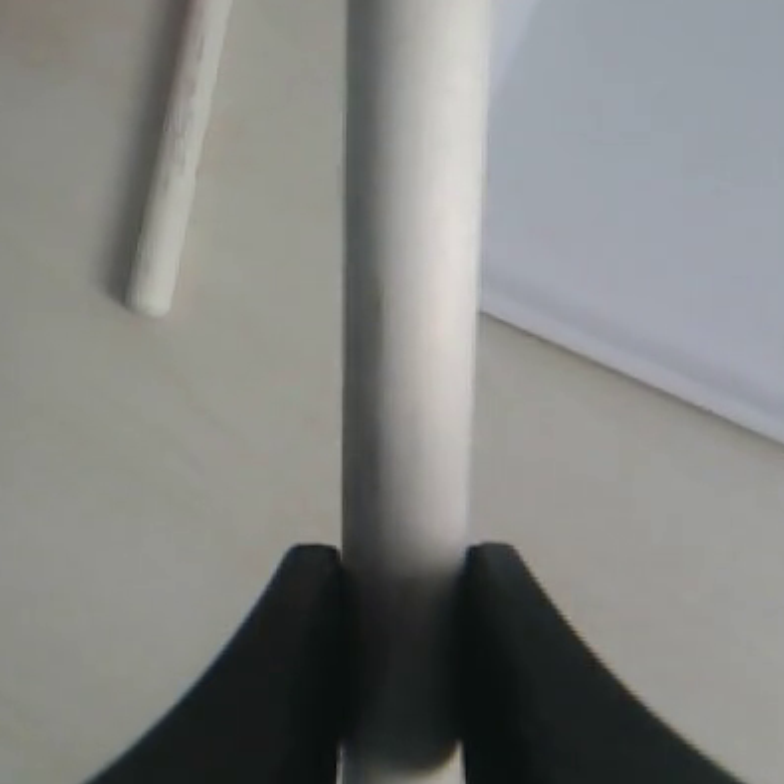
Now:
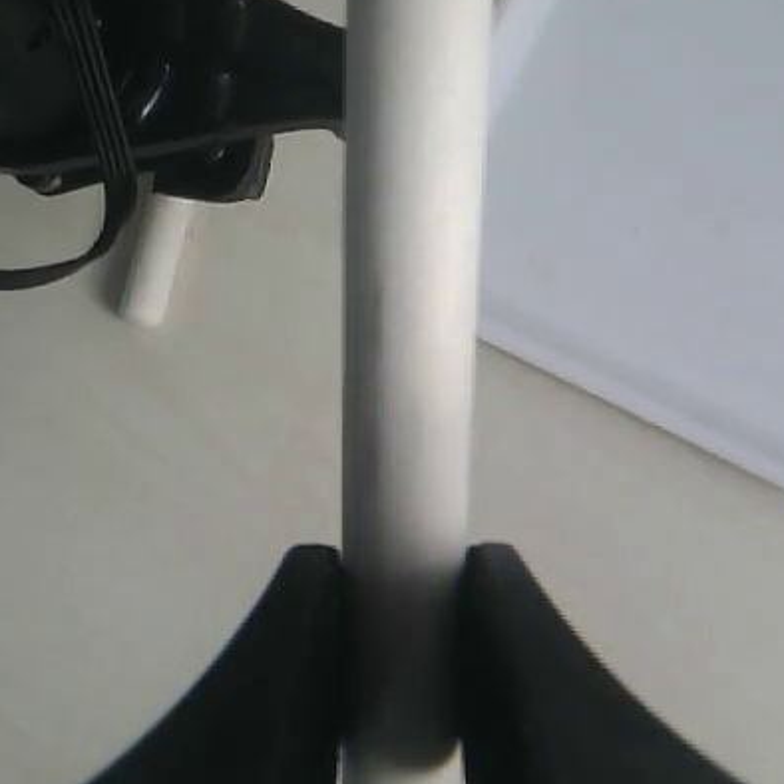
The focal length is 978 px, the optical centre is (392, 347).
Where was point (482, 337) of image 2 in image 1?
[489, 314]
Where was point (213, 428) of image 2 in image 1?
[223, 414]
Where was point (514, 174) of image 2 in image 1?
[515, 146]
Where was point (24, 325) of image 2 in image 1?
[30, 318]
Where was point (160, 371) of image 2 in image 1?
[167, 358]
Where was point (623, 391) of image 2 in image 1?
[634, 360]
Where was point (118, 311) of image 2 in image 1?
[124, 300]
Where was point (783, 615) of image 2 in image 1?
out of view
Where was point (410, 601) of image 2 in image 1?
moved
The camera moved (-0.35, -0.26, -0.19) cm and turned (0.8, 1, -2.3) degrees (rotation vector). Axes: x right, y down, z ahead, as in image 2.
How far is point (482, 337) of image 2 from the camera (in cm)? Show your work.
Match in image 1: (489, 314)
Lens distortion: small
Without the rotation = (489, 314) rotated by (-0.8, -1, 2.3) degrees = (473, 331)
Parallax in x = 473 − 482 = -9 px, too small to triangulate
Depth ≈ 32.9 cm
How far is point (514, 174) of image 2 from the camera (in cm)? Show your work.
Match in image 1: (515, 146)
Lens distortion: small
Without the rotation = (515, 146) rotated by (-0.8, -1, 2.3) degrees = (505, 165)
Parallax in x = 505 − 514 = -9 px, too small to triangulate
Depth ≈ 34.4 cm
